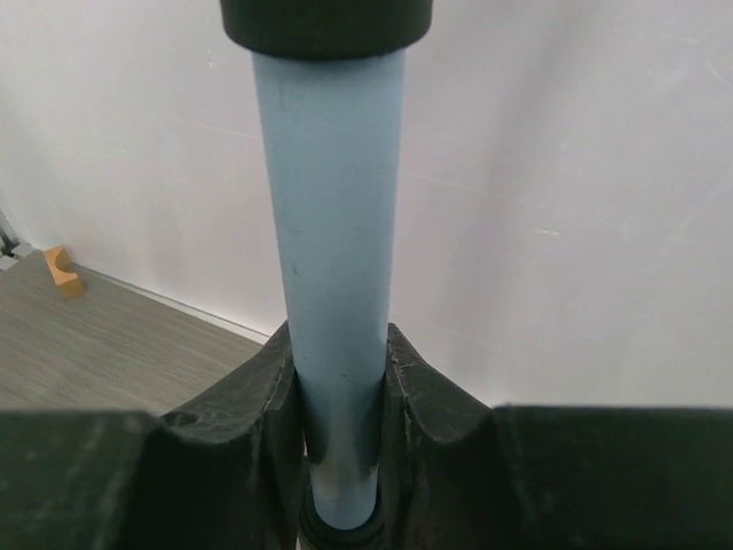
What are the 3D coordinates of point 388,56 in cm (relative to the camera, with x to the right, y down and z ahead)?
(0.3, -2.7, 6.1)

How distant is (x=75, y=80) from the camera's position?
0.44 m

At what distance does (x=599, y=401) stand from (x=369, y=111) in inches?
16.52

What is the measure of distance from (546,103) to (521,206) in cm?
7.1

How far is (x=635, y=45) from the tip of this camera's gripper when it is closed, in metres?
0.23

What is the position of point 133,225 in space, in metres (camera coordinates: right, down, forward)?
(-0.257, -0.055, 0.537)

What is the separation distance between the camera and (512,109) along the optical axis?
300mm

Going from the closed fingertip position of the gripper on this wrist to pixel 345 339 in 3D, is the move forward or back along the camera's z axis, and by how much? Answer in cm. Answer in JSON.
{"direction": "back", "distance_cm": 5.9}

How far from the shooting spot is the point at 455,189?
0.35 m

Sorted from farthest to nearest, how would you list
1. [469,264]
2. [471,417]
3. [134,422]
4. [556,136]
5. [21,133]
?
[21,133]
[469,264]
[556,136]
[471,417]
[134,422]

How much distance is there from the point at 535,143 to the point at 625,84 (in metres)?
0.06

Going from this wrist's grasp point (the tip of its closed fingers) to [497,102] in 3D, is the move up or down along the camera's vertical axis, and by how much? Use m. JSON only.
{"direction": "up", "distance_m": 0.122}

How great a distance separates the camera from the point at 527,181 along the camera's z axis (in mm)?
325

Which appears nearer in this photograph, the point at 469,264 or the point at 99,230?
the point at 469,264

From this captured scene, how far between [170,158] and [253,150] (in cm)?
9.9

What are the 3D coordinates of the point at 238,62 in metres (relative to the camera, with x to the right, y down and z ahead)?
(-0.093, -0.155, 0.357)

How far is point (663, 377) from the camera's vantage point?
37.4cm

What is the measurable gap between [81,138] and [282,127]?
51.1cm

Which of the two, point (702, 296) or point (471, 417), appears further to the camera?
point (702, 296)

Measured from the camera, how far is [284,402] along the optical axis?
0.297 feet

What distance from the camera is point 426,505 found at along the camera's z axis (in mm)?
61

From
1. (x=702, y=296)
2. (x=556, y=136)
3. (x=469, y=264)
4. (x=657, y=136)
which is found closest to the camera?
(x=657, y=136)

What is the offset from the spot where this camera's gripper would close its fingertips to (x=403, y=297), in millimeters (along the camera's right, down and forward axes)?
(40, 2, 285)

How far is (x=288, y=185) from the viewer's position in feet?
0.23

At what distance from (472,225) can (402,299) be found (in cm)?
10.5

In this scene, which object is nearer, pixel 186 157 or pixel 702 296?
pixel 702 296

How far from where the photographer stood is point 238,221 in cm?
46.2
